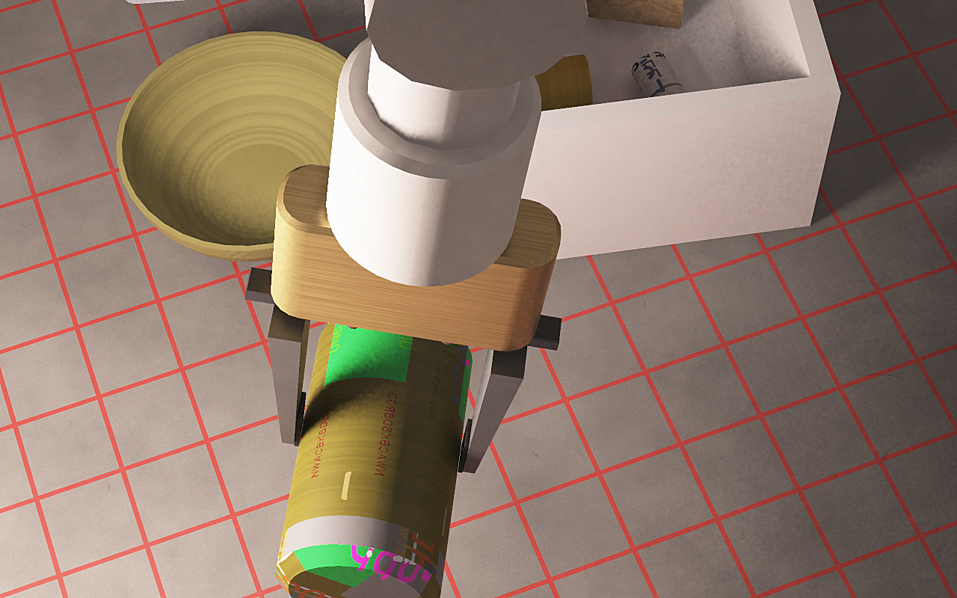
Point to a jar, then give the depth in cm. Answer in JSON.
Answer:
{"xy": [375, 467], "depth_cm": 76.4}

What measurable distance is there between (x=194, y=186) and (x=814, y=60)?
34.6cm

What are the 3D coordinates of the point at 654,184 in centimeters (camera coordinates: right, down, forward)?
(9.1, -5.9, 103.0)

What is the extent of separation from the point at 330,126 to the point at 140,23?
145 mm

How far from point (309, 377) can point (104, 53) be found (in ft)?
0.820

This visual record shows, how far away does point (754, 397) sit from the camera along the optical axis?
3.392 ft

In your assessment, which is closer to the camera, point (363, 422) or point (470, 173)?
point (470, 173)

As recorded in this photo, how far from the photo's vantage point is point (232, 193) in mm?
1100

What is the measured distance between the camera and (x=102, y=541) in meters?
0.998

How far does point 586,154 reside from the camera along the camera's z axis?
3.272 ft

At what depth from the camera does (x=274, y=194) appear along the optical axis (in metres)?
1.099

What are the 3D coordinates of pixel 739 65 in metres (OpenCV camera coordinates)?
(0.149, -0.133, 1.140)

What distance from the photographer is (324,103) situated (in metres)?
1.109

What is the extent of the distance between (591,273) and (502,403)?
348mm

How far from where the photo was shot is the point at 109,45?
1.159 m

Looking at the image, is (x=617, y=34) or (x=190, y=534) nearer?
(x=190, y=534)

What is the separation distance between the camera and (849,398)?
40.65 inches

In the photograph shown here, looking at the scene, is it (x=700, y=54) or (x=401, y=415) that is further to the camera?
(x=700, y=54)
